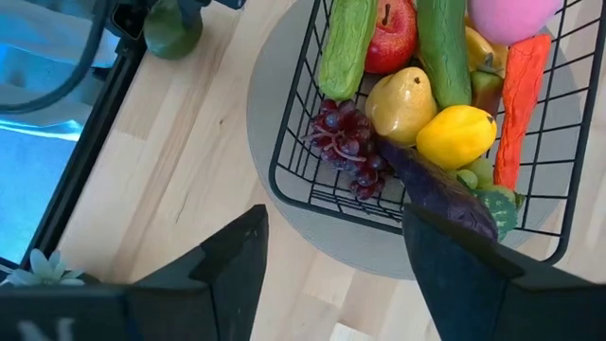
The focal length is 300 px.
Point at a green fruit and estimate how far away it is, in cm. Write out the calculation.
Pixel: (333, 86)
Endpoints: (328, 43), (366, 52)
Apparent size = √((366 - 328)² + (52 - 43)²) = 39 px
Physical size ≈ 3.5 cm
Distance = focal length · physical size / apparent size = 300 · 3.5 / 39 = 26.9 cm
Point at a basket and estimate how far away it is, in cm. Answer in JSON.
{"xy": [310, 185], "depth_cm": 35.0}
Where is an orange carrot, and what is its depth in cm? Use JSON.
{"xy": [528, 51], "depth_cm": 26.3}
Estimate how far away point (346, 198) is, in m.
0.315
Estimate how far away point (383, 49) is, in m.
0.295
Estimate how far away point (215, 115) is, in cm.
36.6
